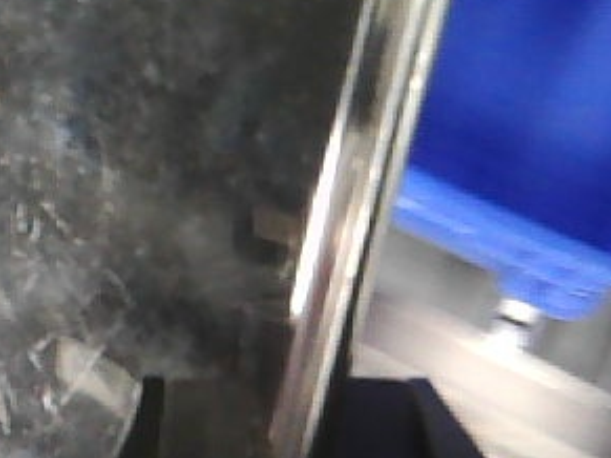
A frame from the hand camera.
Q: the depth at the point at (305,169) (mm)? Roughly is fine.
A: Around 144 mm.
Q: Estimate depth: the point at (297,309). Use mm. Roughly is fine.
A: About 141 mm from the camera.
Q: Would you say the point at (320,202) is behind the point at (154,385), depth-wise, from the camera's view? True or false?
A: true
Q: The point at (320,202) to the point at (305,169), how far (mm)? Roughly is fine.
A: Close to 5 mm.
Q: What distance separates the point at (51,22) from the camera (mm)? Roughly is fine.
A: Roughly 145 mm from the viewpoint.
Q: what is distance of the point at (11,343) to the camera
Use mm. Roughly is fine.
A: The depth is 153 mm.
